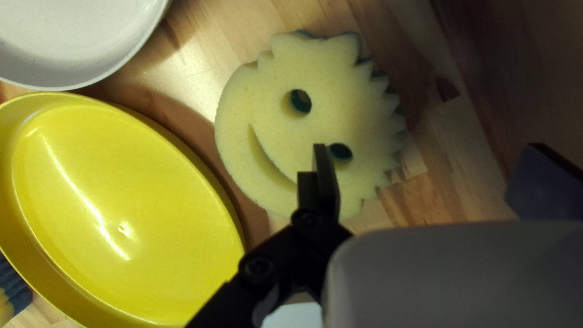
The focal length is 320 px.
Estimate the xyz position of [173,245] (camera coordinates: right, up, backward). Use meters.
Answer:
(-0.096, -0.069, -0.271)

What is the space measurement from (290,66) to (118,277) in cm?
27.3

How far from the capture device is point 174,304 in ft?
0.994

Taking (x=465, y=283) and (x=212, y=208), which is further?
(x=212, y=208)

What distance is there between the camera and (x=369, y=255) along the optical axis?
0.073 metres

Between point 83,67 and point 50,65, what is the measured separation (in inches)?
1.10

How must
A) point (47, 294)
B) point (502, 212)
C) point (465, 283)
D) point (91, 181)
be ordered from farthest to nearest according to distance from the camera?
point (47, 294) > point (91, 181) > point (502, 212) > point (465, 283)

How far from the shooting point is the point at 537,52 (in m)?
0.157

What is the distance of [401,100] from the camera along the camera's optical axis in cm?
18.2

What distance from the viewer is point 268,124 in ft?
0.550

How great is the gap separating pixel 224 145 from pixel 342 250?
116 millimetres

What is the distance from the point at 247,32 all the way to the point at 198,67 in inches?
1.58

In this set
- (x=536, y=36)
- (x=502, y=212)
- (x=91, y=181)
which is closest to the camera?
(x=536, y=36)

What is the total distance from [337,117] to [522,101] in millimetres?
98

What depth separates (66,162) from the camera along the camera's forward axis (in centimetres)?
26.0

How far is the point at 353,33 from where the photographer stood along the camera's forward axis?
0.482ft

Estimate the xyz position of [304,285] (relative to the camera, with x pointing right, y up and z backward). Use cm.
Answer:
(0.5, -4.0, -10.6)

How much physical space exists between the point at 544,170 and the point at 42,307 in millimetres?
484

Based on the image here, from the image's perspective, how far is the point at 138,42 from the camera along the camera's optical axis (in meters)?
0.181

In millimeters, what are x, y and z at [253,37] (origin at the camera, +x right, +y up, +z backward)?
(-21, 73, -188)

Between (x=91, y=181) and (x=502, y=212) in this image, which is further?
(x=91, y=181)

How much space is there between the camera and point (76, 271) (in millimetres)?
320

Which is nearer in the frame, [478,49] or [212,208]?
[478,49]
